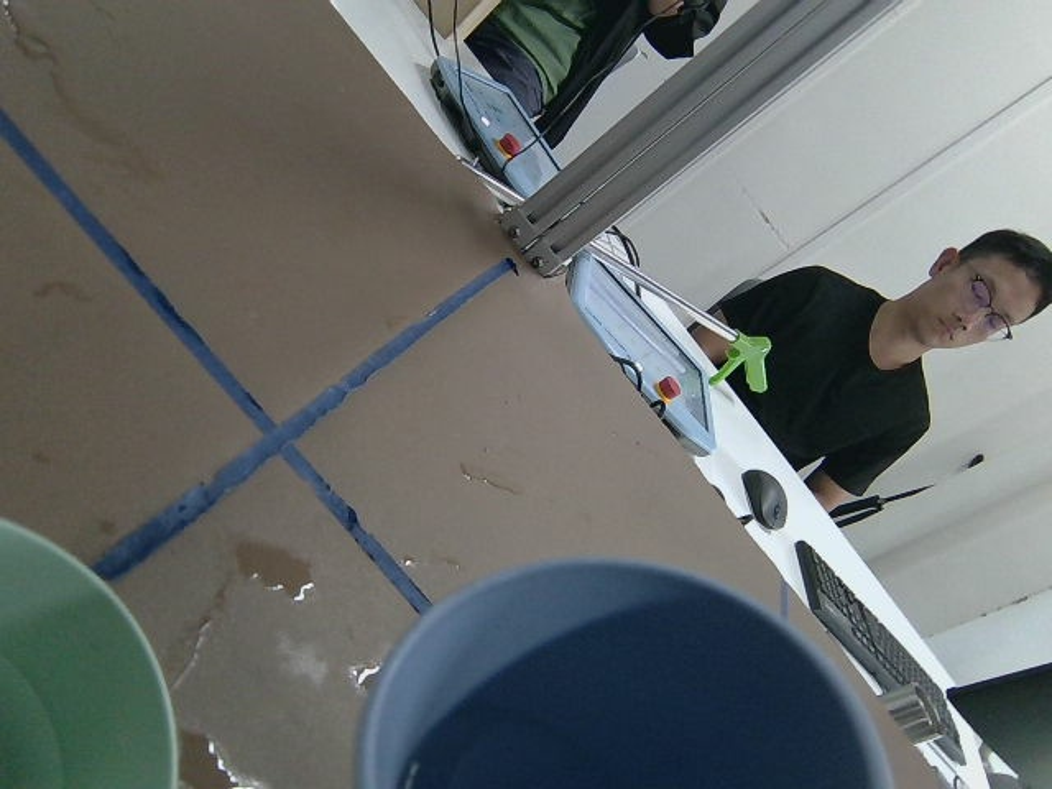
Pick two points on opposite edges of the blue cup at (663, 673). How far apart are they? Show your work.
Actual size ≈ 9.4 cm
Endpoints: (380, 673), (839, 673)
Size in the image = 839 − 380 = 459 px
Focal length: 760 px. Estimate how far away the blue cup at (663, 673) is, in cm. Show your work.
Depth = focal length × actual size ÷ size in the image = 760 × 9.4 ÷ 459 = 15.6 cm
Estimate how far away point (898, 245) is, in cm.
237.0
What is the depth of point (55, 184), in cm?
31.2
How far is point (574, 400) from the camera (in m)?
0.59
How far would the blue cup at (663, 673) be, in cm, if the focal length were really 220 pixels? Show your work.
Depth = focal length × actual size ÷ size in the image = 220 × 9.4 ÷ 459 = 4.5 cm
